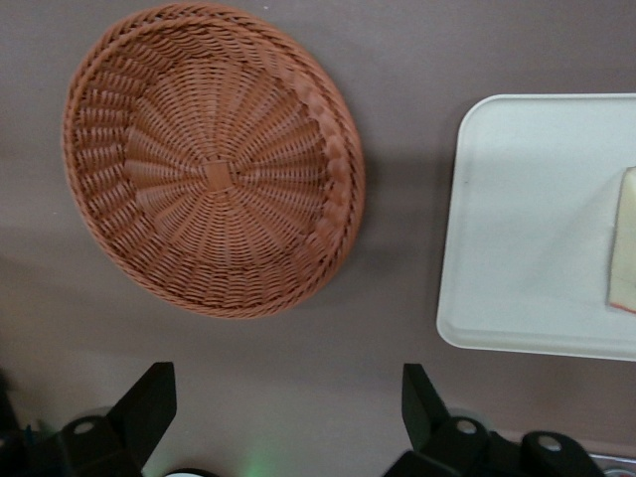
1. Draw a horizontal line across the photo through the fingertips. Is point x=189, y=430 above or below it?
below
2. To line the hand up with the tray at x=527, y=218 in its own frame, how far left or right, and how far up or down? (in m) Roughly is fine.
right by 0.22 meters / up by 0.04 meters
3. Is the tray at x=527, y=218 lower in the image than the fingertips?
no
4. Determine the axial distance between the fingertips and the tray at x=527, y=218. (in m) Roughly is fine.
0.22 meters
